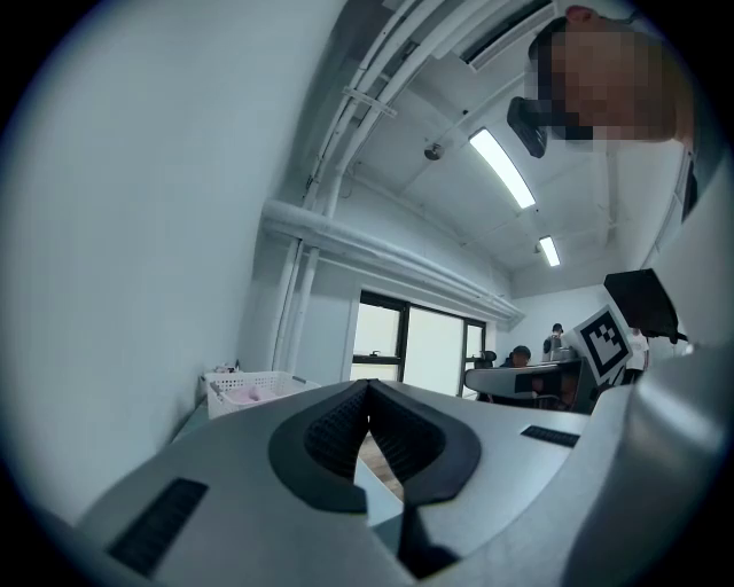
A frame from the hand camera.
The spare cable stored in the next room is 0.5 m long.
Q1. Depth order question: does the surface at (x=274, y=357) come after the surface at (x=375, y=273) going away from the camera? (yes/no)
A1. No.

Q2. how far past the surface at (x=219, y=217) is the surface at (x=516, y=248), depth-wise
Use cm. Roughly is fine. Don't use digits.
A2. Two hundred sixty-two centimetres.

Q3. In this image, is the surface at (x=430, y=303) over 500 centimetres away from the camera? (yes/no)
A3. No.

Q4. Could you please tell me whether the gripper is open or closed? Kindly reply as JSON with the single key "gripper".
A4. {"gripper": "closed"}

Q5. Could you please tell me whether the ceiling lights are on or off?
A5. They are on.

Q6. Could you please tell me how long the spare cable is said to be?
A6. The spare cable is 0.5 m long.

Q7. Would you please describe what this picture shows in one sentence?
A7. A fisheye view past a gripper's dark jaws shows a white-walled room with ceiling pipes, windows, a white basket holding something pink, a person with a blurred face nearby and other people in the background.

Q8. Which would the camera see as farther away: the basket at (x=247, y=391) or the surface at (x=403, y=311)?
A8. The surface at (x=403, y=311).

